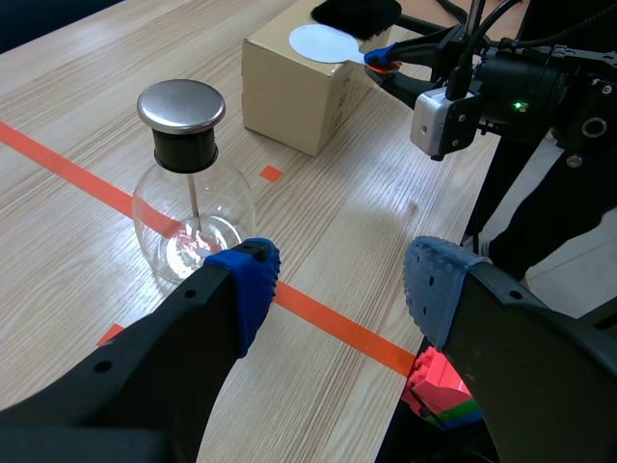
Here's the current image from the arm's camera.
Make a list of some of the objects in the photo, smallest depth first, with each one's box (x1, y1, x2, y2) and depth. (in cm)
1. glass jar: [133, 80, 255, 283]; 25.8 cm
2. red plastic block: [401, 347, 472, 415]; 26.3 cm
3. beige cardboard box: [242, 0, 389, 156]; 37.9 cm

